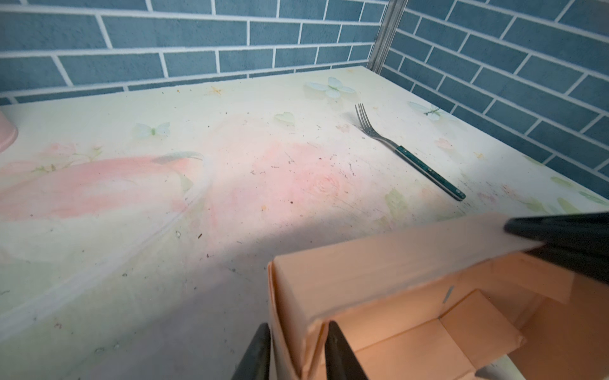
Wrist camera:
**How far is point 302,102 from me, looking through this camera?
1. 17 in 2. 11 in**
1

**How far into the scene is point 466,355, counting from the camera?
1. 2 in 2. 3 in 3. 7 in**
3

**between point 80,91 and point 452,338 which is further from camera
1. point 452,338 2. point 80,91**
2

